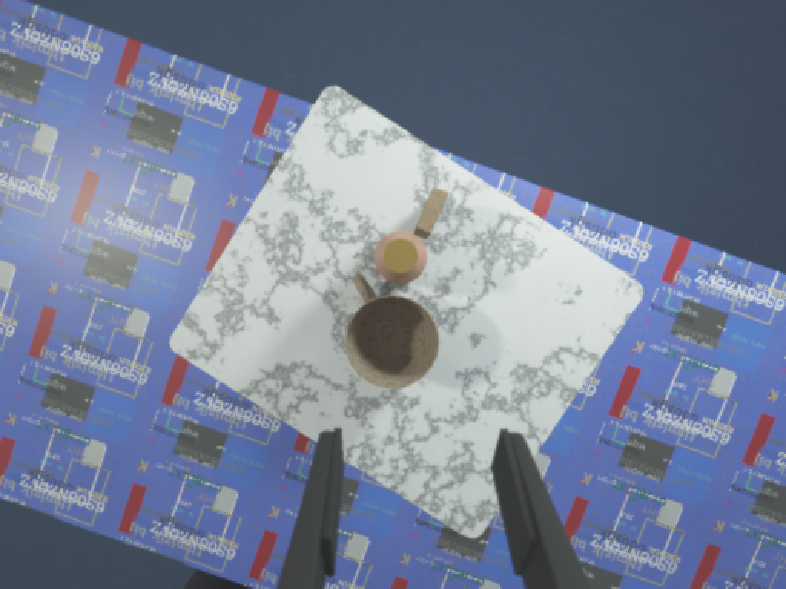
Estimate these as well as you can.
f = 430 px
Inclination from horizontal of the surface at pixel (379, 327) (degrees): 0°
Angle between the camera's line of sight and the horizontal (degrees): 87°
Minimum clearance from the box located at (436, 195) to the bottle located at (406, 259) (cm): 0.7 cm
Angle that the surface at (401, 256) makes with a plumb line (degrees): 90°
